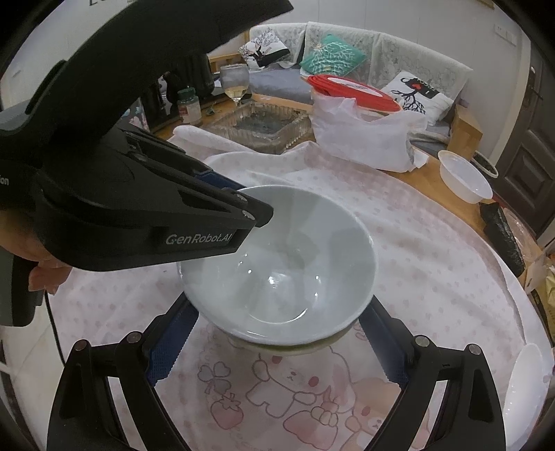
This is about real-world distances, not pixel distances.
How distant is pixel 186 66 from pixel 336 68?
1102 mm

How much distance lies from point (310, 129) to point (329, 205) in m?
0.26

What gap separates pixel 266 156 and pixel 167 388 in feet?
0.96

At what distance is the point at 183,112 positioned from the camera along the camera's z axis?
363mm

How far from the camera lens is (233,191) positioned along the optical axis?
0.12m

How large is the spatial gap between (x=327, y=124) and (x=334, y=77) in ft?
0.45

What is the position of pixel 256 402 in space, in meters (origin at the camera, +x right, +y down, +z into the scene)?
(-0.016, 0.128, 0.127)

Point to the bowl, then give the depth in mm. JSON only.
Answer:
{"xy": [288, 267], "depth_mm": 156}

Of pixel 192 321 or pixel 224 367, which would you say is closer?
pixel 192 321

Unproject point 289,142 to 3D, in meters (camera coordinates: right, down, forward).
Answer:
(0.019, -0.146, 0.309)

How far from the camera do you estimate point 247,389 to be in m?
0.13

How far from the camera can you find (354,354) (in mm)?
149

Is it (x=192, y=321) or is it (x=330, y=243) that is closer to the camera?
(x=192, y=321)

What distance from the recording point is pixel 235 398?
0.13m

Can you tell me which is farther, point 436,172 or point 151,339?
point 436,172

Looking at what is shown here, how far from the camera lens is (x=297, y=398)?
5.07 inches

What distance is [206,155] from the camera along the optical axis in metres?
0.30

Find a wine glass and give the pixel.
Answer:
(236, 83)

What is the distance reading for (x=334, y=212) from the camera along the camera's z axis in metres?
0.14
